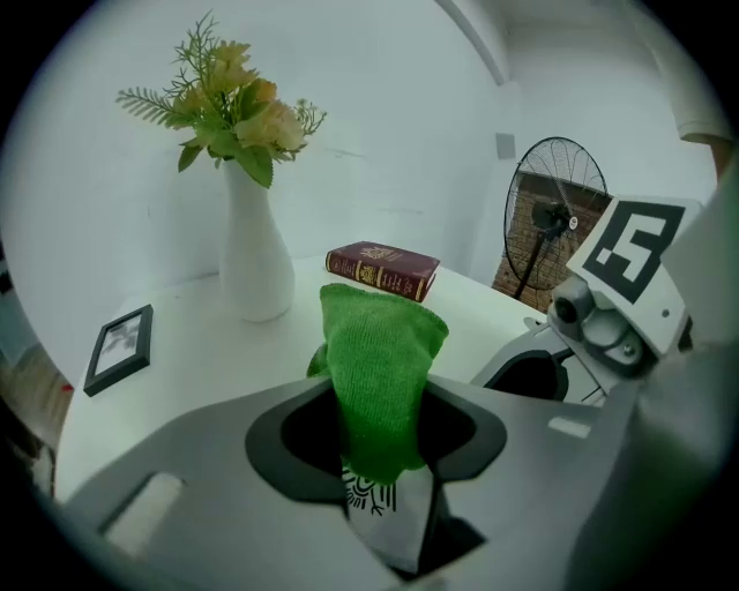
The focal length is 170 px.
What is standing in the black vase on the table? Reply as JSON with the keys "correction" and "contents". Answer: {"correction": "the vase is white, not black", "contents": "flowers and green leaves"}
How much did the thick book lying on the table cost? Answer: Can't tell from the photo.
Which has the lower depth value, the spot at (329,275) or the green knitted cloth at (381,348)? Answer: The green knitted cloth at (381,348)
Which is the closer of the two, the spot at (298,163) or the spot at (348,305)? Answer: The spot at (348,305)
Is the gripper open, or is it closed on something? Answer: Closed on something
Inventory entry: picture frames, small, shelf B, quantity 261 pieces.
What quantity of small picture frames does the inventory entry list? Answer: The entry lists 261 pieces.
